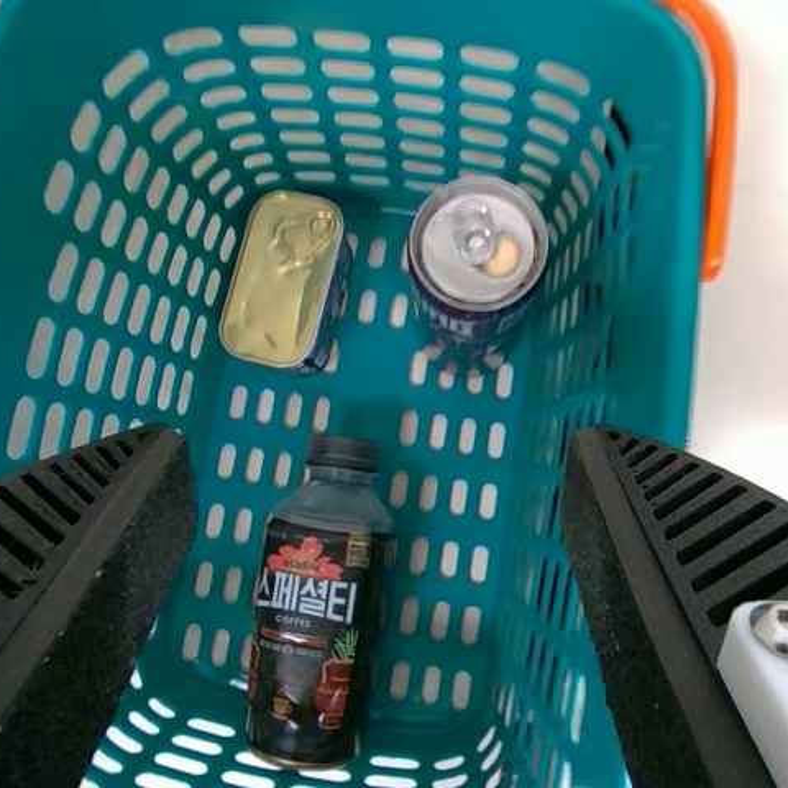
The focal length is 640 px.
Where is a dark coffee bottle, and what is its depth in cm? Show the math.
Pixel: (312, 631)
Endpoints: (256, 593), (378, 611)
Apparent span = √((378 − 256)² + (611 − 593)²) = 123 px
Physical span ≈ 6.3 cm
Distance from the camera = focal length × physical span / apparent span = 640 × 6.3 / 123 = 32.8 cm
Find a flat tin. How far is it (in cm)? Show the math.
Pixel: (281, 284)
Endpoints: (267, 367), (314, 196)
Apparent span = √((314 − 267)² + (367 − 196)²) = 177 px
Physical span ≈ 10.5 cm
Distance from the camera = focal length × physical span / apparent span = 640 × 10.5 / 177 = 38.0 cm
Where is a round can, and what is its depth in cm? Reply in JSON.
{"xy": [476, 253], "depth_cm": 25.4}
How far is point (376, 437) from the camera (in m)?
0.40
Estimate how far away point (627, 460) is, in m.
0.11
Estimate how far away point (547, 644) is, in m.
0.26
